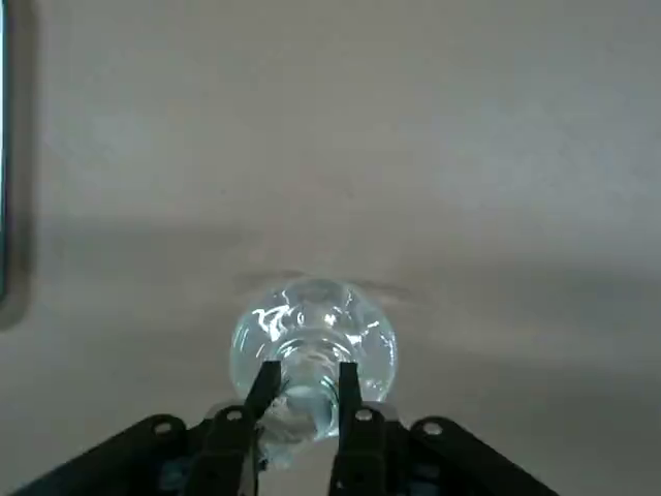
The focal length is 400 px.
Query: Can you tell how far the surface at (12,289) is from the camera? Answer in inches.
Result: The surface at (12,289) has a depth from the camera of 9 inches.
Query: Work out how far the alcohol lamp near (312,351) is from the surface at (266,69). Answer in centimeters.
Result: Between the alcohol lamp near (312,351) and the surface at (266,69), the distance is 15 centimeters.
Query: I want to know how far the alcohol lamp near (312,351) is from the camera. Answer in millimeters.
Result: The alcohol lamp near (312,351) lies at roughly 163 millimeters from the camera.
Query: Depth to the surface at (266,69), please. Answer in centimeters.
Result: The range from the camera to the surface at (266,69) is 21 centimeters.
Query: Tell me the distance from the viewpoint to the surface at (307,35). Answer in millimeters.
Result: From the viewpoint of this photo, the surface at (307,35) is 213 millimeters away.
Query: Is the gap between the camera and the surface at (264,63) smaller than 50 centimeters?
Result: Yes.
